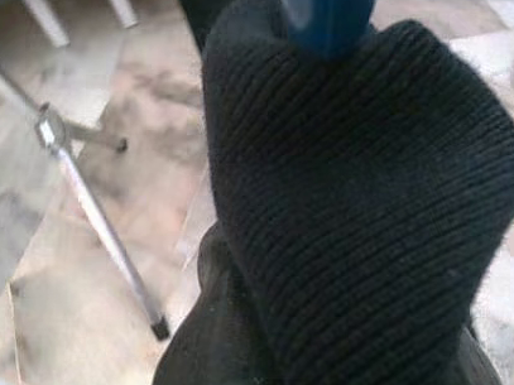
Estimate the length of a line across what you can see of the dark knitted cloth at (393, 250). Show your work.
Actual size ≈ 3.1 cm
Edges: (238, 262), (498, 242)
Size in the image = √((498 - 238)² + (262 - 242)²) = 261 px
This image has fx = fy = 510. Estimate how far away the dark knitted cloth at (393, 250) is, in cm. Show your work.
Depth = focal length · actual size / size in the image = 510 · 3.1 / 261 = 6.1 cm
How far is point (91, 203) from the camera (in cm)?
73.4
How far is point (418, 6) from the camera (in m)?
1.129
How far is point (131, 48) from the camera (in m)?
1.211
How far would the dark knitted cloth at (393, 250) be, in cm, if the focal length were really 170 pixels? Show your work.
Depth = focal length · actual size / size in the image = 170 · 3.1 / 261 = 2.0 cm
